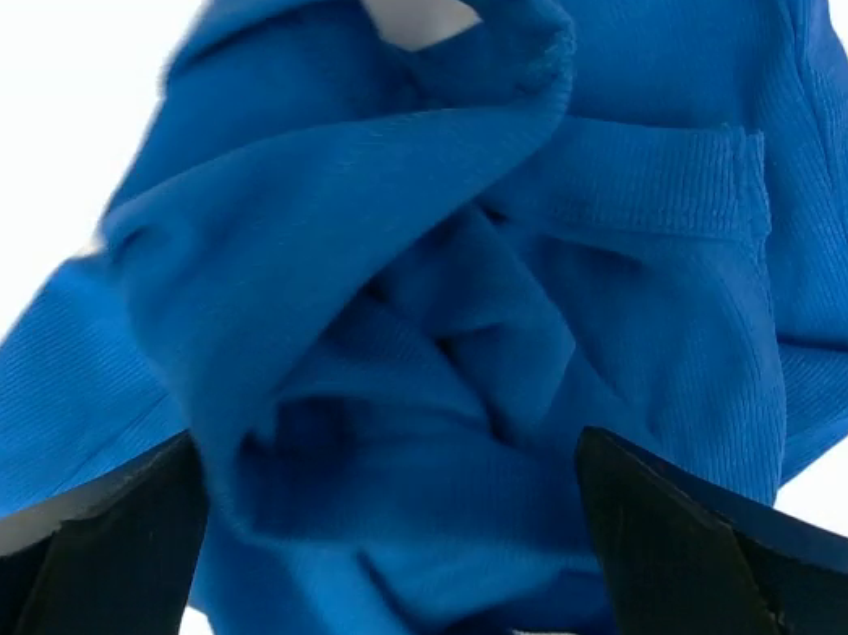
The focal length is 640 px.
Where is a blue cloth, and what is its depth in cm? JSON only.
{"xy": [699, 161], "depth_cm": 14.9}
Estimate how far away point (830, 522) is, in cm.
21.6
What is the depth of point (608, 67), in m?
0.166
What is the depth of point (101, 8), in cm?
16.8
